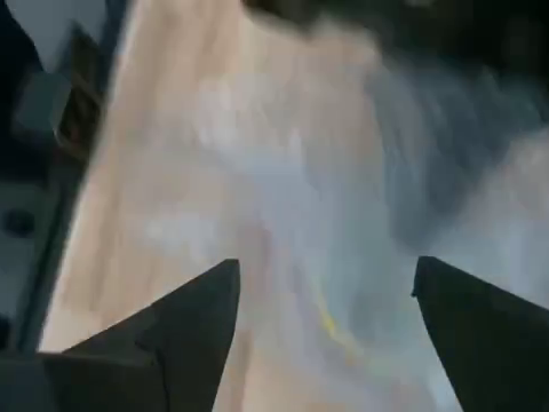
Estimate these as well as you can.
**Question:** Could you tell me how far apart the surface at [339, 80] and the wrap at [302, 172] really are? (Unit: inches) Round it.
**Answer:** Straight-line distance, the surface at [339, 80] to the wrap at [302, 172]: 3 inches.

**Question:** Give me the range from the camera to the wrap at [302, 172]. (Unit: inches) Round it.
**Answer:** From the viewpoint of this photo, the wrap at [302, 172] is 11 inches away.

**Question:** Checking: how far is the surface at [548, 191] from my camera right now? (Unit: inches) Round it.
**Answer:** The depth of the surface at [548, 191] is 11 inches.

**Question:** Is it the surface at [453, 65] or the surface at [387, 73] that's farther from the camera?
**Answer:** As for the surface at [453, 65] and the surface at [387, 73], the farther away is the surface at [387, 73].

**Question:** depth from camera for the surface at [383, 219]
(Unit: inches) Round it.
**Answer:** The photo places the surface at [383, 219] at a depth of 11 inches.

